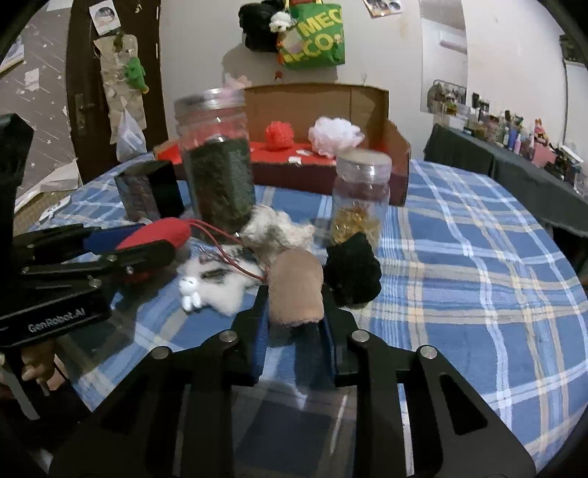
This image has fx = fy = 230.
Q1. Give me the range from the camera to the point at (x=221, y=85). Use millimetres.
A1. about 1198mm

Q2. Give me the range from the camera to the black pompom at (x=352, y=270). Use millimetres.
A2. about 130mm

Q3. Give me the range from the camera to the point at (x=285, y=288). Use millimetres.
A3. about 103mm

